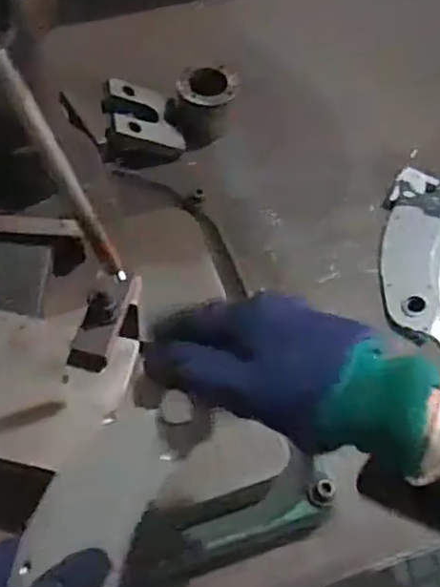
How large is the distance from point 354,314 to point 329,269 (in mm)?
60

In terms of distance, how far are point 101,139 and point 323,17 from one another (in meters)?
0.371

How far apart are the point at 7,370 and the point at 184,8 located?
590 millimetres

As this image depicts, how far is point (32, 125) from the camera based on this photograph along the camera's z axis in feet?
1.105

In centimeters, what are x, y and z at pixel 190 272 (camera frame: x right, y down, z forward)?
(-3.0, -2.1, 66.0)

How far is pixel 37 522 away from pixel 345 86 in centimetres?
72.3

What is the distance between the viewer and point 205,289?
65.3cm

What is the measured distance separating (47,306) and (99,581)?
0.979 feet

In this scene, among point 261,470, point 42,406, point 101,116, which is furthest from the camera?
point 101,116

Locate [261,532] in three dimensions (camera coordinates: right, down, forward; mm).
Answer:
(35, 209, 602)

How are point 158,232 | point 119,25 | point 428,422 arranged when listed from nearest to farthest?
point 428,422 < point 158,232 < point 119,25

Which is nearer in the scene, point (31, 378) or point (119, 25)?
point (31, 378)

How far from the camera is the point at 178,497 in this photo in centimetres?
59.6

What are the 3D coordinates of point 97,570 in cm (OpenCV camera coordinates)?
(-6.9, 15.6, 38.2)

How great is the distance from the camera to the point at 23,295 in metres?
0.615

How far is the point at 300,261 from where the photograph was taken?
2.518 feet

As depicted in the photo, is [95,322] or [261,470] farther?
[261,470]

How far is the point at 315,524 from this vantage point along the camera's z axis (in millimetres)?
588

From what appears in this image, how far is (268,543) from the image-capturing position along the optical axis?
0.604 metres

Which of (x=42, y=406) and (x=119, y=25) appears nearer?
(x=42, y=406)

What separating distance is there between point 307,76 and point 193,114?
0.689 feet

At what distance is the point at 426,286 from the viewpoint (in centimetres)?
74.5

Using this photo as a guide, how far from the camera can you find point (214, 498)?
59.7 centimetres
